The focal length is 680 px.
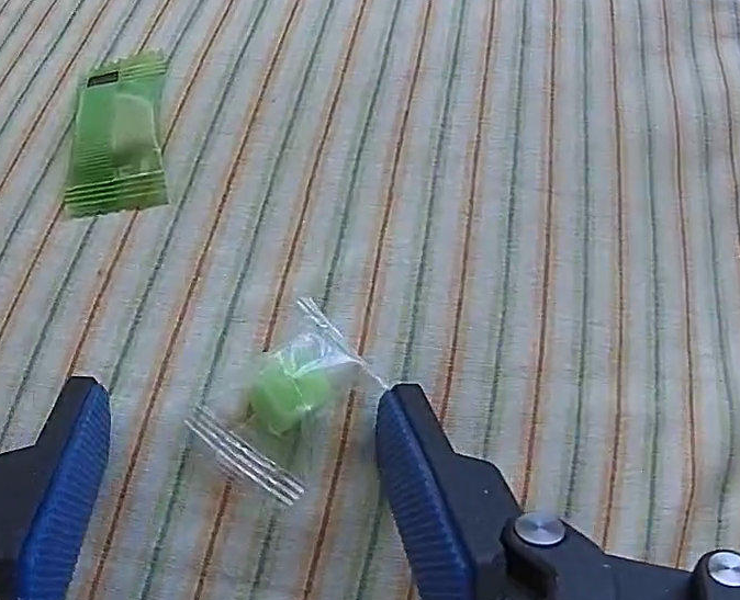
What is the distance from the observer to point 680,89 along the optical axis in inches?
6.83

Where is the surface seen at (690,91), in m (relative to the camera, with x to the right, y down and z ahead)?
(0.095, -0.056, 0.173)

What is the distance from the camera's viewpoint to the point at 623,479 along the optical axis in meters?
0.126

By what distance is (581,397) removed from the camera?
0.133 metres

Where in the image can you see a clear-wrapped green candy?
(288, 396)

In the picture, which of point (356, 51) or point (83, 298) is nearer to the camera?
point (83, 298)

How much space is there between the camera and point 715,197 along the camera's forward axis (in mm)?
159

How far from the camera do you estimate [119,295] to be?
0.136 meters

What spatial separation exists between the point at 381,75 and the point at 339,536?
113 mm

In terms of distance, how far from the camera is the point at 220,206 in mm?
149

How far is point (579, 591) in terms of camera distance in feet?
0.235

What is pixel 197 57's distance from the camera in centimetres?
16.9

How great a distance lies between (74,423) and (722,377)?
13.1cm

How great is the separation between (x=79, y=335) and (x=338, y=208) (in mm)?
63

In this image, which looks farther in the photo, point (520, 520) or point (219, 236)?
point (219, 236)

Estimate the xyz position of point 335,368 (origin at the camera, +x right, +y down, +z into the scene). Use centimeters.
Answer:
(-0.6, 1.3, 12.6)

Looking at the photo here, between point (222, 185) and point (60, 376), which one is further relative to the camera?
point (222, 185)

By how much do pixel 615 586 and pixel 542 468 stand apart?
0.053 m
